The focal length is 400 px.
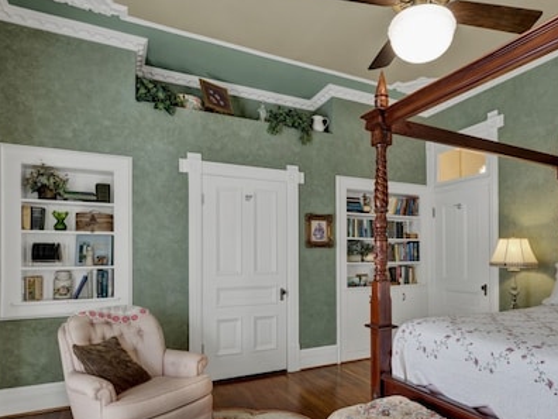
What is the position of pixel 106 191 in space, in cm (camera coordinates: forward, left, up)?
(383, 145, 14)

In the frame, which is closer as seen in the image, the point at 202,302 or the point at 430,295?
the point at 202,302

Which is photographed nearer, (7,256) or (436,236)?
(7,256)

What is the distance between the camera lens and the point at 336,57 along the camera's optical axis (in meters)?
4.16

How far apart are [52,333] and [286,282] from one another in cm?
201

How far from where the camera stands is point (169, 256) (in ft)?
12.7

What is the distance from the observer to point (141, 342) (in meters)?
2.90

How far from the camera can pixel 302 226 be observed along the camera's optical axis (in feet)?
14.2

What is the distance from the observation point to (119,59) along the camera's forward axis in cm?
388

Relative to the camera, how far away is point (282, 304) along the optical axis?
164 inches

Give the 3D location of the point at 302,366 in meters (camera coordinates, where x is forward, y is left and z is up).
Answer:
(4.15, -0.26, -1.65)

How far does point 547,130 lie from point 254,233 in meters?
3.01

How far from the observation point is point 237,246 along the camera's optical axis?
4076 mm

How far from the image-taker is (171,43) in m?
4.08

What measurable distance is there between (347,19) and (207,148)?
67.6 inches

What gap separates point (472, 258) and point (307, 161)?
6.92 ft

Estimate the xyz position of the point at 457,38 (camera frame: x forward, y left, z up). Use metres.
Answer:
(3.59, -1.63, 1.54)

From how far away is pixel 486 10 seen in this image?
2122 millimetres

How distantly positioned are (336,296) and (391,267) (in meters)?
0.89

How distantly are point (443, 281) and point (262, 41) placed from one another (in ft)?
10.6
